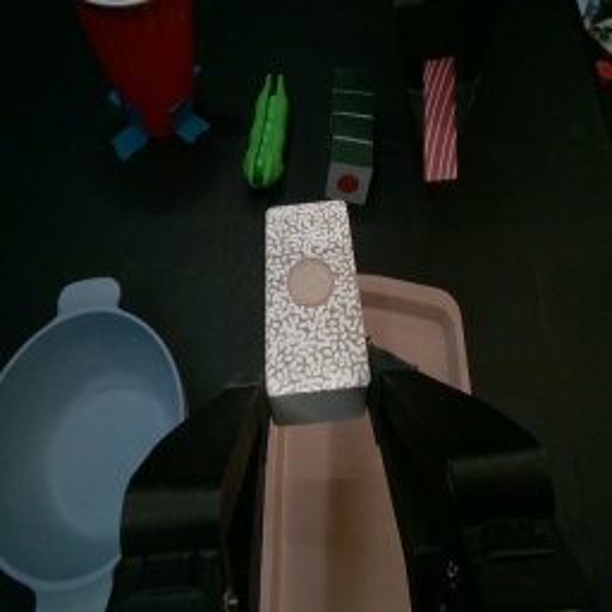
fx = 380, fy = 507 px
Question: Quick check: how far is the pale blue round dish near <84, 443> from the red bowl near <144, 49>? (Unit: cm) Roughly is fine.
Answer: 22cm

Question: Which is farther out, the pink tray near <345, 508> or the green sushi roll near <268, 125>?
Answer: The green sushi roll

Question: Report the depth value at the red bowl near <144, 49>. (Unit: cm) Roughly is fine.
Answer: 28cm

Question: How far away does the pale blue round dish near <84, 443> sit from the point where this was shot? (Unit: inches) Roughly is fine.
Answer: 10in

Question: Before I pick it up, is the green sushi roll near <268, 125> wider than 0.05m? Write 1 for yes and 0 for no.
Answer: 0

